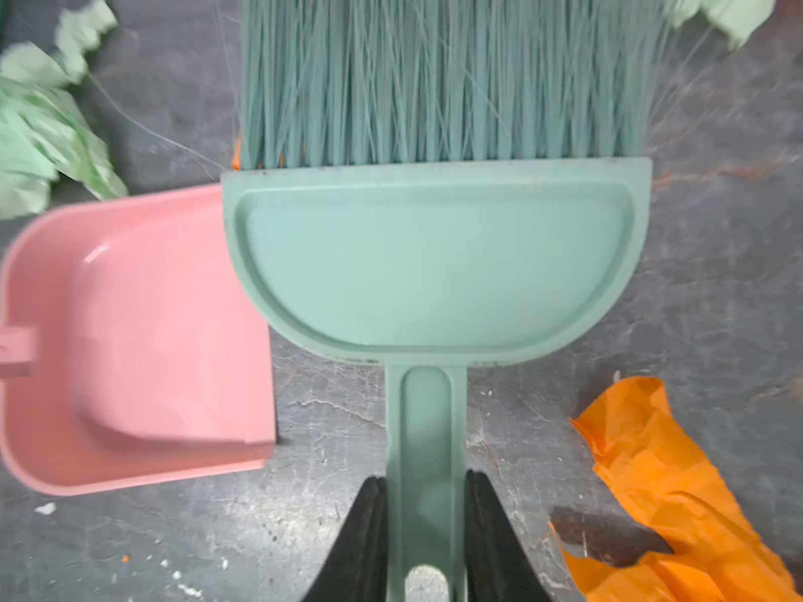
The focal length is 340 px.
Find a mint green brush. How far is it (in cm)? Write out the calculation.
Position in the image: (425, 266)
Endpoints: (238, 274), (608, 308)
Apparent size = √((608 − 238)² + (308 − 274)²) = 372 px
Real size ≈ 10.4 cm
Depth = focal length × real size ÷ apparent size = 340 × 10.4 ÷ 372 = 9.5 cm
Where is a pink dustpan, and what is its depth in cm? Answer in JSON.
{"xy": [118, 356], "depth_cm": 20.0}
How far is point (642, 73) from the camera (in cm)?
9.2
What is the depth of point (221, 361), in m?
0.192
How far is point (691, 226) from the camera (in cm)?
17.2
